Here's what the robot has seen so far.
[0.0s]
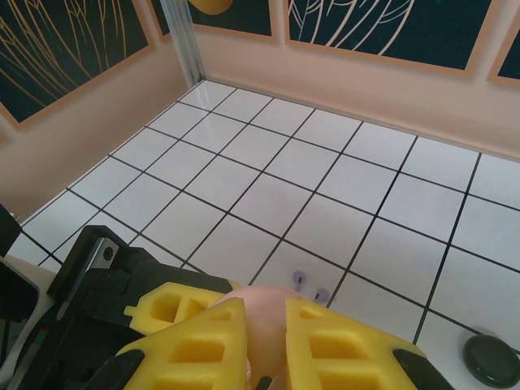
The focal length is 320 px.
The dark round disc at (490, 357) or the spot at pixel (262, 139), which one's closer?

The dark round disc at (490, 357) sits closer.

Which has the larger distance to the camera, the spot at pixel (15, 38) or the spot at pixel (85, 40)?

The spot at pixel (85, 40) is farther.

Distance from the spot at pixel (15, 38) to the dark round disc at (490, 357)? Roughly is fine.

It comes to 77 cm.

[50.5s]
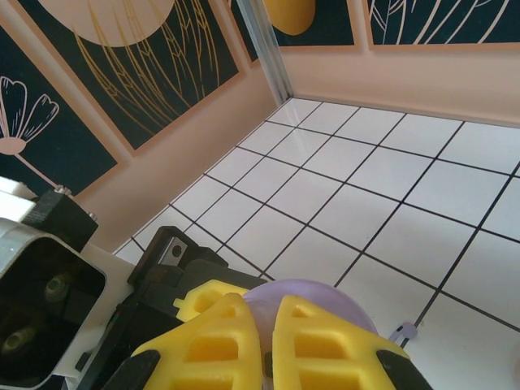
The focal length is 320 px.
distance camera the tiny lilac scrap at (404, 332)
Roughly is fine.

Depth: 34 cm.

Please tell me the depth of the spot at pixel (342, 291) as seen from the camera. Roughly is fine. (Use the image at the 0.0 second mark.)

That's 40 cm.

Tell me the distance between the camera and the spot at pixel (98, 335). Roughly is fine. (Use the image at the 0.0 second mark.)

13 cm from the camera.

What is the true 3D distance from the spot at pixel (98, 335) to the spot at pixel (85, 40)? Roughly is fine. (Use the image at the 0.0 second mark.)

About 64 cm, straight-line.

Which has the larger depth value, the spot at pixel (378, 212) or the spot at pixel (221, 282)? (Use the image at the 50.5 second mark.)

The more distant is the spot at pixel (378, 212).

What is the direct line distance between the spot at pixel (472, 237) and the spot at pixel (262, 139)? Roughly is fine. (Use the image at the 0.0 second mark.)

The distance is about 37 cm.

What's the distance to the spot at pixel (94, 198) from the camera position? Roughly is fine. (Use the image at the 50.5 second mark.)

I'd estimate 64 cm.

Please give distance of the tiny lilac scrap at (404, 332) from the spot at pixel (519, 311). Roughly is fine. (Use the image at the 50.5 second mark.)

The distance is about 11 cm.

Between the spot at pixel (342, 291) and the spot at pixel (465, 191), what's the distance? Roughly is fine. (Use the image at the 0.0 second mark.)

I'd say 25 cm.

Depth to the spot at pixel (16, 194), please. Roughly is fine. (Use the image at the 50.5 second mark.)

12 cm from the camera.

